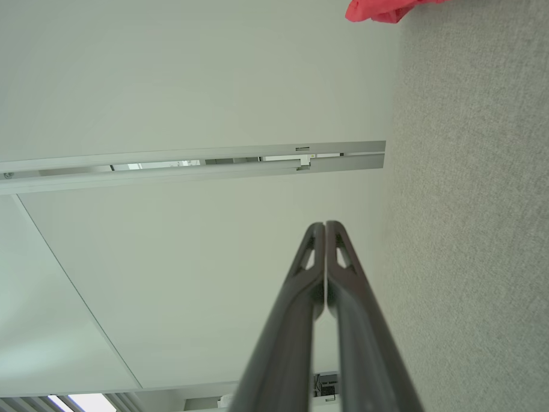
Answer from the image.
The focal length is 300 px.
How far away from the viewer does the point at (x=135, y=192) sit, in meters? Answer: Approximately 0.847 meters
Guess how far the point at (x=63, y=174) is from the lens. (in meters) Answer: Approximately 0.830 meters
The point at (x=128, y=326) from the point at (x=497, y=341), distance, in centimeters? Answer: Approximately 121.6 centimeters
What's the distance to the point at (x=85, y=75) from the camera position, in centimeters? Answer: Approximately 70.0 centimeters
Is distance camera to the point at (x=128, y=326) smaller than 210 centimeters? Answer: Yes
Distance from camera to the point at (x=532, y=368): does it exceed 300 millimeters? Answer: No
